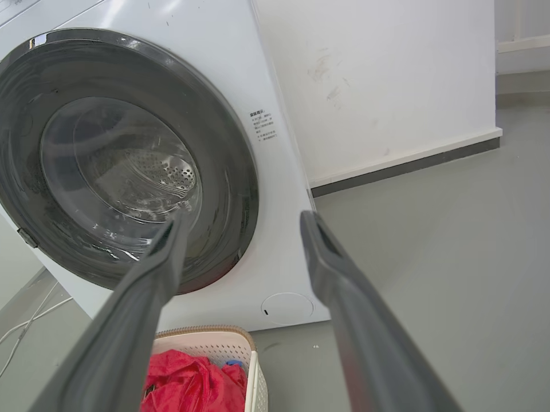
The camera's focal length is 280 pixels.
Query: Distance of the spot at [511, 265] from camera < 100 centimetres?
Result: yes
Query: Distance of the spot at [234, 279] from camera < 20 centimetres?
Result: no
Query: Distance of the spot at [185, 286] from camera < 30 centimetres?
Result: no
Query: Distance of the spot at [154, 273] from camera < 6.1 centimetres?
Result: no
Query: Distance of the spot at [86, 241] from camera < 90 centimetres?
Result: yes
